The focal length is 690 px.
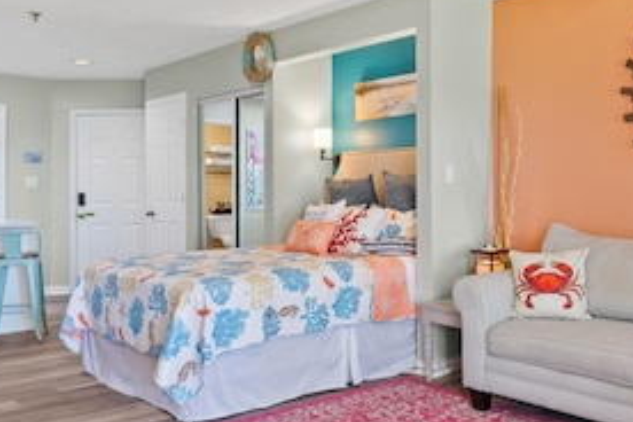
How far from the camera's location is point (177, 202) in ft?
24.7

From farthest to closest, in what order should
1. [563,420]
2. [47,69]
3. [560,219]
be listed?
[47,69], [560,219], [563,420]

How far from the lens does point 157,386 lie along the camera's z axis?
3.80 m

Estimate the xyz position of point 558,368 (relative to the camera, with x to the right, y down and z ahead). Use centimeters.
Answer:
(118, 76, 323)

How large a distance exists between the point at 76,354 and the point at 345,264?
224 centimetres

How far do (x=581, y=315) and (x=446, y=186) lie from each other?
4.14ft

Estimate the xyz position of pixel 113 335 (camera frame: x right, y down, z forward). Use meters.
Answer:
(-1.15, 0.72, 4.24)

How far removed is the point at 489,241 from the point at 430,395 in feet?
4.16

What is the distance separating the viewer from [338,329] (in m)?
4.15

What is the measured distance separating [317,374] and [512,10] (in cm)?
271

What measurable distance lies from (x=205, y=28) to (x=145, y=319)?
2919mm

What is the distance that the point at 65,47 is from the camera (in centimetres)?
675

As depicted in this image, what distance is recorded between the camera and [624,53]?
3867 millimetres

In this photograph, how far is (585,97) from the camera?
4100 millimetres

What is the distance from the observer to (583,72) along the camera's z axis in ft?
13.5

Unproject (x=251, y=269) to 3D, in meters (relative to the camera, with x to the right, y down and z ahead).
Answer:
(-0.35, 0.33, 4.04)

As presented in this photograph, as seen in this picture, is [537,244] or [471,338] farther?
[537,244]

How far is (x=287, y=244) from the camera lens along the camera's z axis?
5256 millimetres

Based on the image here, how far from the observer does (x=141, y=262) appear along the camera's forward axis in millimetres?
4559

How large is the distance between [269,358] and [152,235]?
452 cm

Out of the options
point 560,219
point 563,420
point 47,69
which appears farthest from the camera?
point 47,69

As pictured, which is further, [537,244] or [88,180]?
[88,180]

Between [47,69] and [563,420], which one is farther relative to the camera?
[47,69]
